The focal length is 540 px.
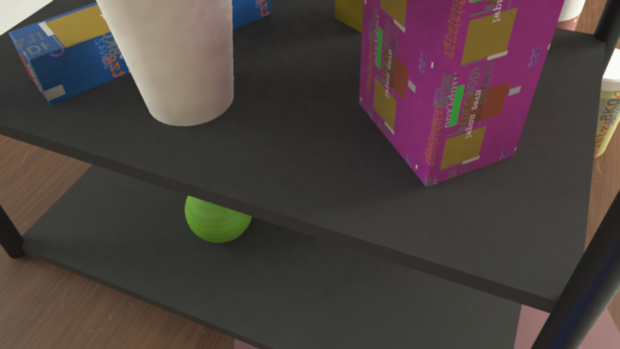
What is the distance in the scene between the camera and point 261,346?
458mm

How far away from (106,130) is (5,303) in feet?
0.812

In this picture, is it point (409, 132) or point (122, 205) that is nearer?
point (409, 132)

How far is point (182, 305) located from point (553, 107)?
1.122 ft

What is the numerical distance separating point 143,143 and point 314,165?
0.116 meters

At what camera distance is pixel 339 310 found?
473 mm

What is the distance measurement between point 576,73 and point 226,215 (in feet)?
1.008

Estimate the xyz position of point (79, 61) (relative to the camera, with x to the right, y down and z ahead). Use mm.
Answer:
(-163, -80, 385)

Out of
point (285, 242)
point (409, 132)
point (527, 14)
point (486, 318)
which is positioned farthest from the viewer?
point (285, 242)

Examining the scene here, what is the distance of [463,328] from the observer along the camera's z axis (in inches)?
18.00

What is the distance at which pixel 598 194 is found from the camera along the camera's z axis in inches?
22.56

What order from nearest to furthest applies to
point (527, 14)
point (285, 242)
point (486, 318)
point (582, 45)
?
point (527, 14), point (582, 45), point (486, 318), point (285, 242)

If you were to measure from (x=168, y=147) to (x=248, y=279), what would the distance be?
0.611 ft

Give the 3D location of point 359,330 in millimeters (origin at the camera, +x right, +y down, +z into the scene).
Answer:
(42, 132, 459)

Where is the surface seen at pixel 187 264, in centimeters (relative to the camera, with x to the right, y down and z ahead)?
(-11.6, 8.5, 51.1)

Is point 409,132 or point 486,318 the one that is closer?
point 409,132

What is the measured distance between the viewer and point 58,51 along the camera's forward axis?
0.371 metres

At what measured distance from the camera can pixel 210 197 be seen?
1.087 ft

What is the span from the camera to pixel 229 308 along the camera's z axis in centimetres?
47.8

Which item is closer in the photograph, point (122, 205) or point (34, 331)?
point (34, 331)

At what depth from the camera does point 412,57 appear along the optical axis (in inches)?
11.45

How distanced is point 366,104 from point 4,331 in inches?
14.99

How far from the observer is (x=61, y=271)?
52.6cm
